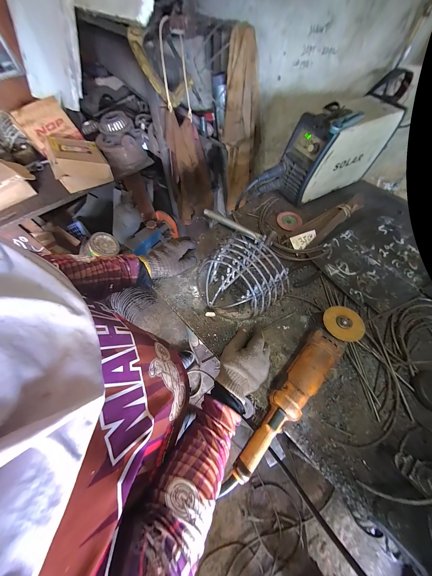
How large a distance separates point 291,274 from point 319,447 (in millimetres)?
398

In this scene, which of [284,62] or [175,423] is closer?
[175,423]

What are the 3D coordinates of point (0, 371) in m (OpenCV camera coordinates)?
(-0.153, 0.060, 0.132)

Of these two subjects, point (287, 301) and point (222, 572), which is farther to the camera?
point (222, 572)

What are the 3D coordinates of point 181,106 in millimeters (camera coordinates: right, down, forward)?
(-198, -1047, 1086)

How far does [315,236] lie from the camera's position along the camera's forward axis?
590 mm

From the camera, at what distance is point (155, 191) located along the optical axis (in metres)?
1.506

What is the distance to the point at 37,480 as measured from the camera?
4.74 inches

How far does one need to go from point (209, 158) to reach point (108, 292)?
118.3cm

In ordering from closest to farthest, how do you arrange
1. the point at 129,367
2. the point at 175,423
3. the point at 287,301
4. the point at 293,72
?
1. the point at 129,367
2. the point at 175,423
3. the point at 287,301
4. the point at 293,72

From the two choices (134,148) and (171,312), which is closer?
(134,148)

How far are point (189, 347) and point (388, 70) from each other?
146.5cm

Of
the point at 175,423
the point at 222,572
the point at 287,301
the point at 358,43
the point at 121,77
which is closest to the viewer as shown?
the point at 175,423

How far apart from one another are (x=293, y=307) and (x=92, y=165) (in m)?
1.010

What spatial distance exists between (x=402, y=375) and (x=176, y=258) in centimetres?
60.0

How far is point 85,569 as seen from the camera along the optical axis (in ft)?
0.422

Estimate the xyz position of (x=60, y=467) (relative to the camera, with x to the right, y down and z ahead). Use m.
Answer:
(-0.111, 0.128, 0.132)

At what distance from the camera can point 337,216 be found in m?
0.619

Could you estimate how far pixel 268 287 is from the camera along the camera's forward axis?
444mm

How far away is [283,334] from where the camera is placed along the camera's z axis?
47.0 cm

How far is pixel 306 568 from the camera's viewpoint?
2.660 ft

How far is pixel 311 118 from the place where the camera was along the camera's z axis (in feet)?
1.715

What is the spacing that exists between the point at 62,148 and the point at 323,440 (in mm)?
1371
